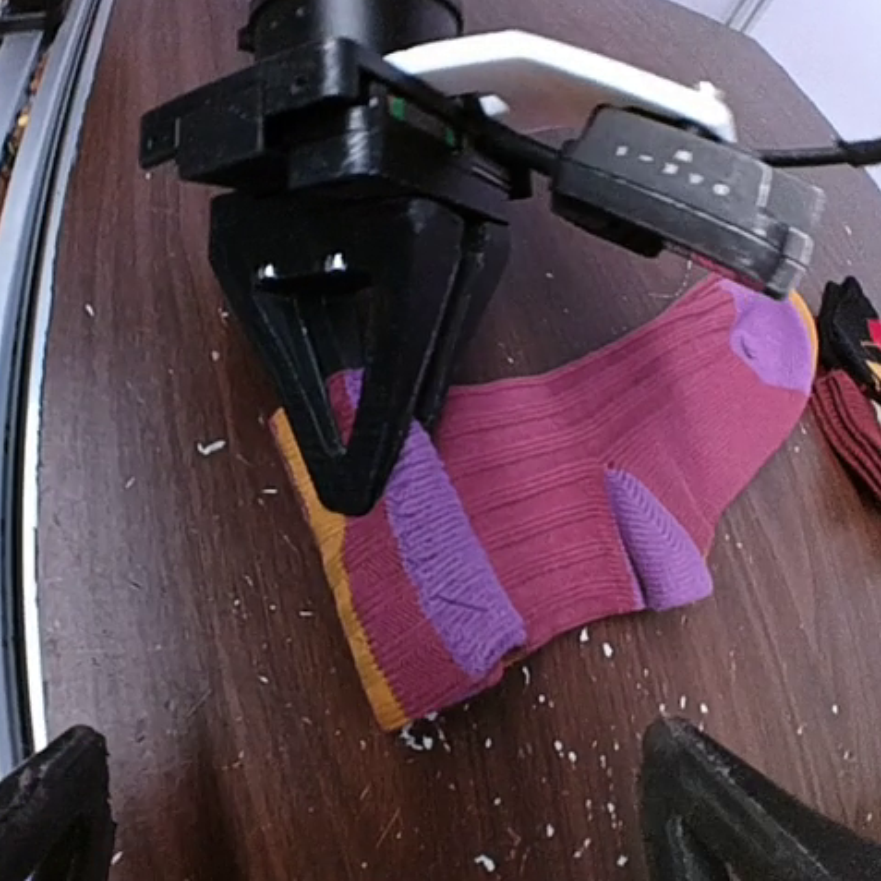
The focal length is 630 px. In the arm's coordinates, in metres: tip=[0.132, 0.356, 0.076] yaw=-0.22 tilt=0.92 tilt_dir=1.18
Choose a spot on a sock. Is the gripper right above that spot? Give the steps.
Sock: at (564, 501)
Going straight down, the gripper lands at: (321, 761)
Gap right in the image ≈ 0.071 m
Gap up in the image ≈ 0.073 m
Image right, in the arm's axes = (cos(yaw), sin(yaw)) = (cos(-0.22), sin(-0.22)) = (0.976, -0.218)
Image up, in the arm's axes = (-sin(yaw), cos(yaw)) = (0.218, 0.976)
Move = gap right × image right + gap up × image up = 0.071 × (0.976, -0.218) + 0.073 × (0.218, 0.976) = (0.085, 0.056) m
Goal = tip + move = (0.132, 0.356) + (0.085, 0.056) = (0.217, 0.412) m
Distance to move = √(0.085² + 0.056²) = 0.102 m
Lined up (within 0.02 m)? 0.102 ≥ 0.02, so no
